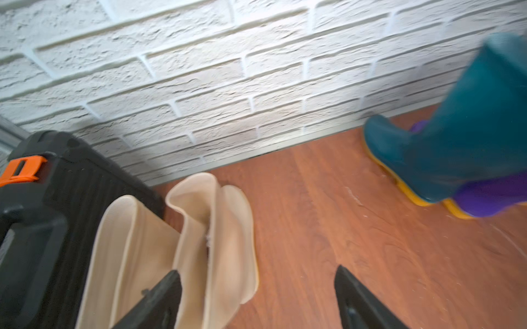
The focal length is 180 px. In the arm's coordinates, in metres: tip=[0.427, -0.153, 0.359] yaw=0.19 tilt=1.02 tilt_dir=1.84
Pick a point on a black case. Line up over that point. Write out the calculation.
Black case: at (52, 210)
Going straight down, the gripper lands at: (281, 286)
Gap right in the image ≈ -0.288 m
Gap up in the image ≈ 0.079 m
Image right, in the arm's axes = (cos(yaw), sin(yaw)) = (cos(0.19), sin(0.19)) = (0.982, 0.189)
Image up, in the arm's axes = (-sin(yaw), cos(yaw)) = (-0.189, 0.982)
Move = gap right · image right + gap up · image up = -0.288 · (0.982, 0.189) + 0.079 · (-0.189, 0.982) = (-0.298, 0.023) m
Goal = tip + move = (0.427, -0.153) + (-0.298, 0.023) = (0.129, -0.130) m
Length of the move = √((-0.298)² + 0.023²) = 0.299 m
Lined up before the move (within 0.02 m)? 0.299 ≥ 0.02, so no
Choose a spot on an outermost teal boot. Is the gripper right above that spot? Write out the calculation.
Outermost teal boot: at (440, 153)
Going straight down, the gripper lands at: (281, 286)
Gap right in the image ≈ 0.305 m
Gap up in the image ≈ 0.190 m
Image right, in the arm's axes = (cos(yaw), sin(yaw)) = (cos(0.19), sin(0.19)) = (0.982, 0.189)
Image up, in the arm's axes = (-sin(yaw), cos(yaw)) = (-0.189, 0.982)
Move = gap right · image right + gap up · image up = 0.305 · (0.982, 0.189) + 0.190 · (-0.189, 0.982) = (0.264, 0.244) m
Goal = tip + move = (0.427, -0.153) + (0.264, 0.244) = (0.691, 0.091) m
Length of the move = √(0.264² + 0.244²) = 0.359 m
Lined up (within 0.02 m)? 0.359 ≥ 0.02, so no
